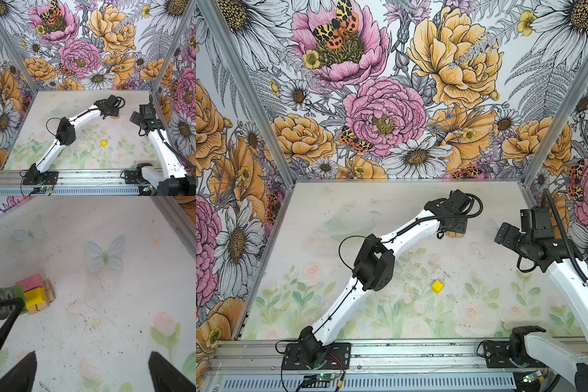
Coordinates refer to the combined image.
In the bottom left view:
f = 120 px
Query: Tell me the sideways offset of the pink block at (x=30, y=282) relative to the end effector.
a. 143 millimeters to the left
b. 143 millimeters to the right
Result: a
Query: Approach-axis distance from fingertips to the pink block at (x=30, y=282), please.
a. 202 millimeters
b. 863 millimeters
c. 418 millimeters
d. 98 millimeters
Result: a
